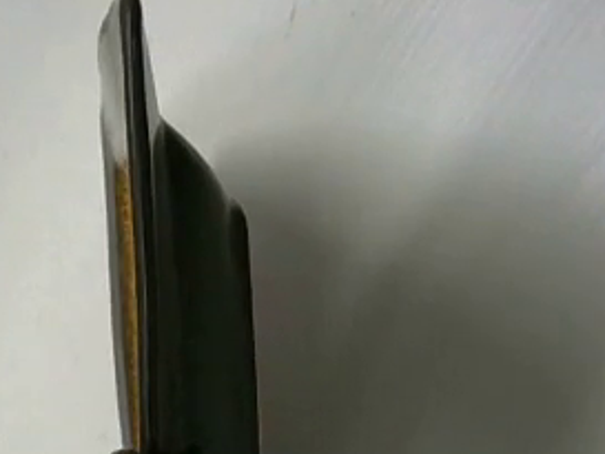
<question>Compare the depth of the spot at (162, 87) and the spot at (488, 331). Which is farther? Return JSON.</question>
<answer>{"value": "spot at (162, 87)"}</answer>
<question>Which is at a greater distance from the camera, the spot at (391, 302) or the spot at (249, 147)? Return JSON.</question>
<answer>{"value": "spot at (249, 147)"}</answer>
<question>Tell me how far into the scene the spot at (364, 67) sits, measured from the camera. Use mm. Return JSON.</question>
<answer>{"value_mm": 305}</answer>
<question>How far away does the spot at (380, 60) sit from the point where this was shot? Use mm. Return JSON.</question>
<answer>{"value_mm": 302}</answer>
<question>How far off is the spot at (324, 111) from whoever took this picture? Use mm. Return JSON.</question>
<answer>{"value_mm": 312}</answer>
